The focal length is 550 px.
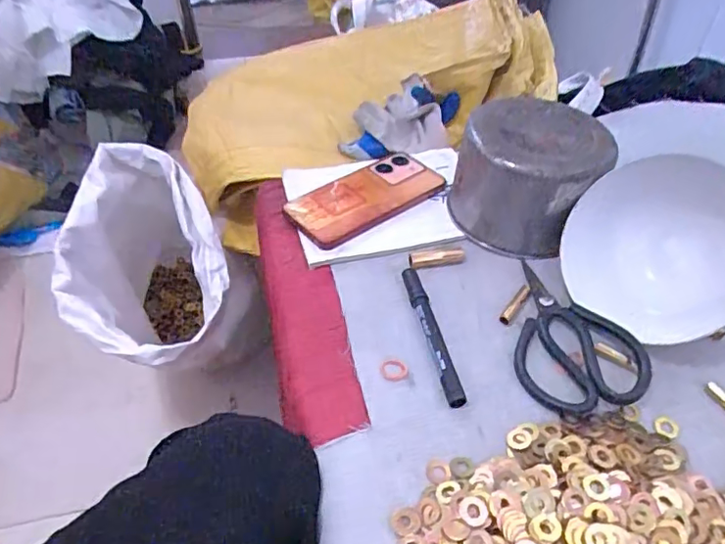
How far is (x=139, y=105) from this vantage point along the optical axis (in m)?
1.072

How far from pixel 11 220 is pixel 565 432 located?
1067 millimetres

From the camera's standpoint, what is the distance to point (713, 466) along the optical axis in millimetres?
364

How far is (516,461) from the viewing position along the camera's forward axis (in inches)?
14.31

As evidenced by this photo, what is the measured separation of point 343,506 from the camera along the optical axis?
1.137 ft

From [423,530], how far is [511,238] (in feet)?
0.870

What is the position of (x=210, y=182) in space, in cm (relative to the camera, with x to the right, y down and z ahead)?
(-21.2, -12.5, 76.4)

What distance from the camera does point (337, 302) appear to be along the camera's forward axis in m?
0.459

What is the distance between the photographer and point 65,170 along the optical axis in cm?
113.3

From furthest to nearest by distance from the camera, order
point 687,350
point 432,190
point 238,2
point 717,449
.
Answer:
point 238,2
point 432,190
point 687,350
point 717,449

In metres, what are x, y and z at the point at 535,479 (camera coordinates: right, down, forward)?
(0.107, 0.129, 0.340)

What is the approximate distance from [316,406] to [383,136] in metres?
0.485

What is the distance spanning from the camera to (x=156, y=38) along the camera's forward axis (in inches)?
45.95

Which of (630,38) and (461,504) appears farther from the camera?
(630,38)

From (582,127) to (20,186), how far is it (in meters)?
0.989

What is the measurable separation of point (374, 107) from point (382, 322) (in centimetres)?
41.1

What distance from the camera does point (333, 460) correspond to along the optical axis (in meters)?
0.367

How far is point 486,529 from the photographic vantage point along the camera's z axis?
0.327m

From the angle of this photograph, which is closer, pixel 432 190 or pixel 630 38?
pixel 432 190

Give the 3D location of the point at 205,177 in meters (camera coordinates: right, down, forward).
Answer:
(-0.219, -0.132, 0.765)

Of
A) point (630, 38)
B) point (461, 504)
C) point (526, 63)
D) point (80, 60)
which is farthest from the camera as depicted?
point (630, 38)

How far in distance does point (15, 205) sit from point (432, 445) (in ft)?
3.244

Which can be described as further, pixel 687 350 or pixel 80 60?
pixel 80 60
